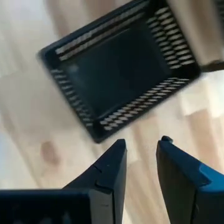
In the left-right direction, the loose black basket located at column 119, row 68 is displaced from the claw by 0.7 inches left.
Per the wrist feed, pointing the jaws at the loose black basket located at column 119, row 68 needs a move up.
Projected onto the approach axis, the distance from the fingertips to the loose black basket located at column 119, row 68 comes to 6.9 inches.
